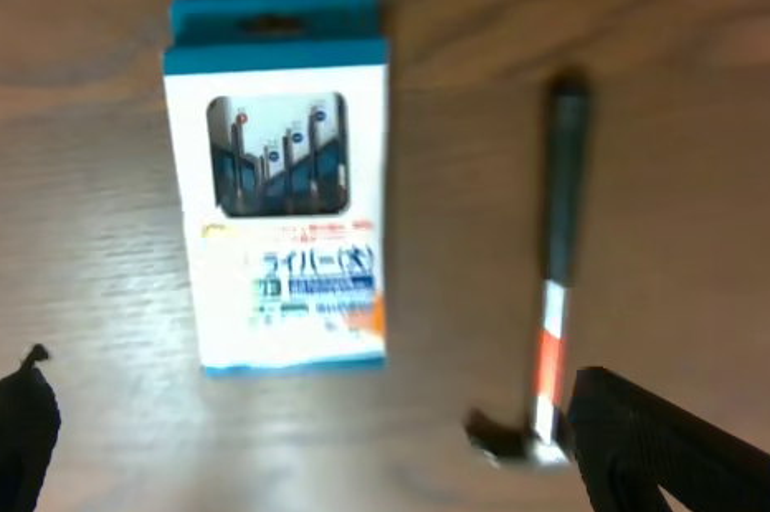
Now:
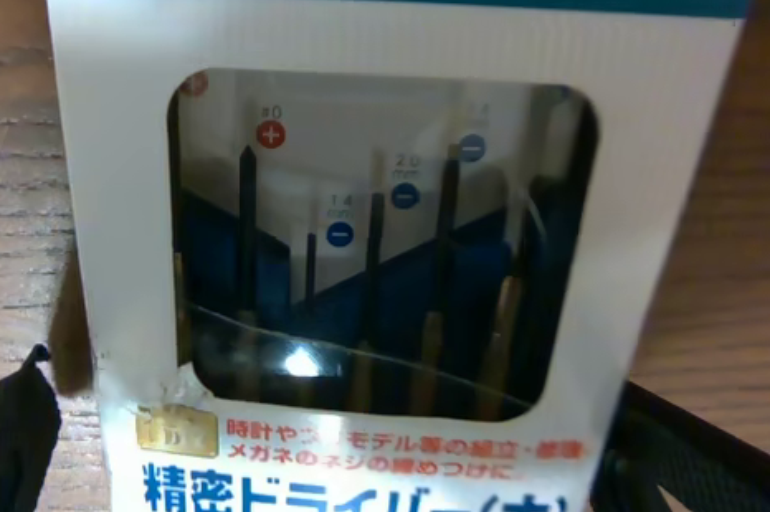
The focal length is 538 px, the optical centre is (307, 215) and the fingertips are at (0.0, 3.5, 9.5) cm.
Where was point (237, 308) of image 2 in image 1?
[235, 187]
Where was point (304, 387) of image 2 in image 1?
[263, 211]
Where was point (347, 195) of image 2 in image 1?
[274, 139]
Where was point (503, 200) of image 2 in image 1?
[334, 135]
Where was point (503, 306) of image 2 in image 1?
[340, 174]
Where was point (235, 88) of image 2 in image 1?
[228, 102]
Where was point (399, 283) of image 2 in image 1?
[298, 172]
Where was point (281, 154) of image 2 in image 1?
[247, 125]
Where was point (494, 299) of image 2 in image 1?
[332, 172]
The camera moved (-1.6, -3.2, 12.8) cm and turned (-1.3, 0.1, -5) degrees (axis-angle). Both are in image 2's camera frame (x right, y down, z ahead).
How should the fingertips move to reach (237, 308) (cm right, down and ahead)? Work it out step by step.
Match in image 1: (235, 187)
Lens distortion: small
With the camera's turn undone = (235, 187) rotated by (1.3, -0.1, 5) degrees = (237, 169)
Disparity in y = 169 - 308 = -139 px
Pixels from centre = 169 - 215 = -46 px
Depth = (focal length · move down - pixels from centre · move ahead) / disparity = (538 · (-3.2) - (-46) · 12.8) / (-139) = (-1721.6 - (-588.8)) / (-139) = -1132.8 / (-139) = 8.1 cm
Right of the camera = (x - centre x) · depth / focal length = (237 - 307) · 8.1 / 538 = -1.1 cm
Down from the camera = (y - centre y) · depth / focal length = (308 - 215) · 8.1 / 538 = 1.4 cm
From the fingertips = (right, down, depth) - fingertips = (-1.1, 1.4, 8.1) - (0.0, 3.5, 9.5) = (-1.1, -2.1, -1.4) cm
Would the fingertips close on that exact spot? no
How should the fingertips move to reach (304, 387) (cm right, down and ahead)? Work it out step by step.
Match in image 1: (263, 211)
Lens distortion: small
With the camera's turn undone = (263, 211) rotated by (1.3, -0.1, 5) degrees = (263, 195)
Disparity in y = 195 - 387 = -192 px
Pixels from centre = 195 - 215 = -20 px
Depth = (focal length · move down - pixels from centre · move ahead) / disparity = (538 · (-3.2) - (-20) · 12.8) / (-192) = (-1721.6 - (-256)) / (-192) = -1465.6 / (-192) = 7.6 cm
Right of the camera = (x - centre x) · depth / focal length = (304 - 307) · 7.6 / 538 = 0.0 cm
Down from the camera = (y - centre y) · depth / focal length = (387 - 215) · 7.6 / 538 = 2.4 cm
From the fingertips = (right, down, depth) - fingertips = (0.0, 2.4, 7.6) - (0.0, 3.5, 9.5) = (0.0, -1.1, -1.9) cm
Would the fingertips close on that exact spot? maybe
